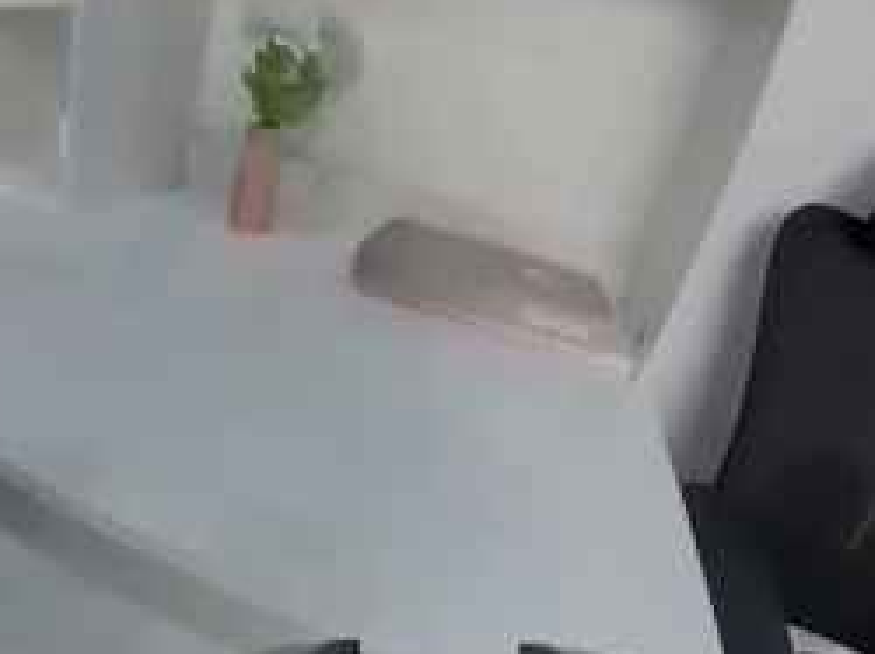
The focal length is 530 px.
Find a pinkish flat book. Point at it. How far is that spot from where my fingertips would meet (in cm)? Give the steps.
Where the fingertips would meet: pixel (415, 642), depth ≈ 10.7 cm
Pinkish flat book: pixel (484, 281), depth ≈ 54.5 cm
Ahead = object depth - fingertip depth = 54.5 - 10.7 = 43.8 cm
Right of the fingertips ≈ 4.5 cm
Down from the fingertips ≈ -17.2 cm
Straight-line distance = sqrt(ahead^2 + right^2 + down^2) = sqrt(43.8^2 + 4.5^2 + (-17.2)^2) = 47.3 cm
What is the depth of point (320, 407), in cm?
36.4
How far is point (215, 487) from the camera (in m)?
0.274
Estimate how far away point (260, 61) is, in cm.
52.3
